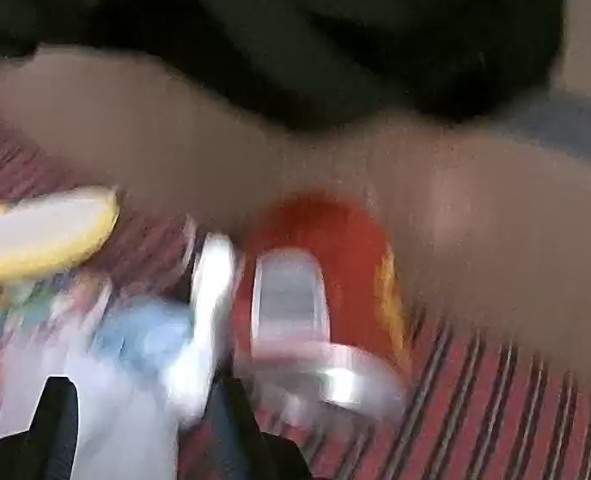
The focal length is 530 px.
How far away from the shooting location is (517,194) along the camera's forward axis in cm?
21.1

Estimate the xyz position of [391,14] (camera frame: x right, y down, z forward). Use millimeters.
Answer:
(33, -69, 153)

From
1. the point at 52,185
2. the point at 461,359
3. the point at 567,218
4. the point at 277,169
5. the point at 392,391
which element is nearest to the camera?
the point at 392,391

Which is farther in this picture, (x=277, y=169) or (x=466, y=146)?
(x=277, y=169)

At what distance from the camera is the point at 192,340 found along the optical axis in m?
0.192

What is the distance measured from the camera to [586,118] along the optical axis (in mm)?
181

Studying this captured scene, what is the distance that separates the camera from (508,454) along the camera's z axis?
0.637 feet

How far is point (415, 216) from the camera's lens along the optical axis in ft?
0.797

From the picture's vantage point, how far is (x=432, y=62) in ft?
0.525

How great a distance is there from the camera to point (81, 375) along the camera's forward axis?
0.583 ft

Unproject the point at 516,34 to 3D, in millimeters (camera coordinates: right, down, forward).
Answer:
(75, -64, 151)

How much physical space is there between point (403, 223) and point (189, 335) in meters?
0.115

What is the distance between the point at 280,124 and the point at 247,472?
15.2 centimetres

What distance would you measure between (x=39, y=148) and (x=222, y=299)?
269mm

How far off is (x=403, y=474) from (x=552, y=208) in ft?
0.397

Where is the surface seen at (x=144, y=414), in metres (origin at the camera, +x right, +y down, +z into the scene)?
(-0.052, 0.063, 0.177)

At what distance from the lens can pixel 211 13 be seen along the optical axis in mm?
173

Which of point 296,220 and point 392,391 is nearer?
point 392,391

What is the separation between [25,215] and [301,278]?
7.08 inches

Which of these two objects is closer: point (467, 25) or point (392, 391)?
point (467, 25)

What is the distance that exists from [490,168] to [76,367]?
7.24 inches

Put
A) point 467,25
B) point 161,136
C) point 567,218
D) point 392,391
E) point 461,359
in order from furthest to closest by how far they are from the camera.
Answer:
1. point 161,136
2. point 461,359
3. point 567,218
4. point 392,391
5. point 467,25

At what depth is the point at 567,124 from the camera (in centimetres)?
18.7
